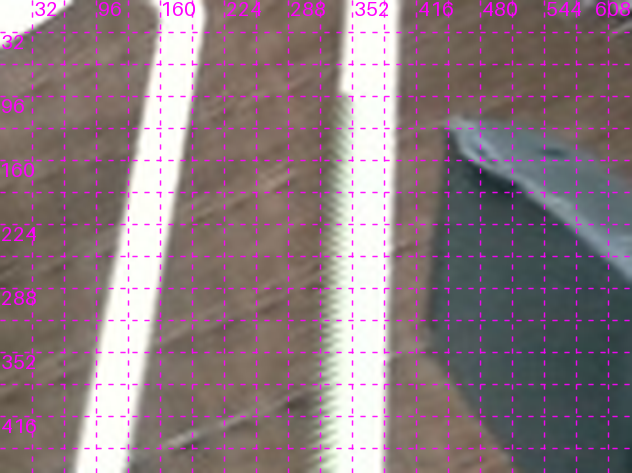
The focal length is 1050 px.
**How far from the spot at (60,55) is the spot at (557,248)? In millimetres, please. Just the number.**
204

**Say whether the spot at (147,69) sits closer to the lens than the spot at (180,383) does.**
No.

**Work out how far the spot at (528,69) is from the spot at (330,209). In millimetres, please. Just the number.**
70

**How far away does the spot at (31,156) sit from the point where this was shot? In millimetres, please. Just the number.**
252

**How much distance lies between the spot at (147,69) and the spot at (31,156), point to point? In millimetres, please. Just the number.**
40

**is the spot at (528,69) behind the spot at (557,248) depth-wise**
Yes.

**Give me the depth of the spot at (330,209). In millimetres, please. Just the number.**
257

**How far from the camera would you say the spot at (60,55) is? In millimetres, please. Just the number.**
268

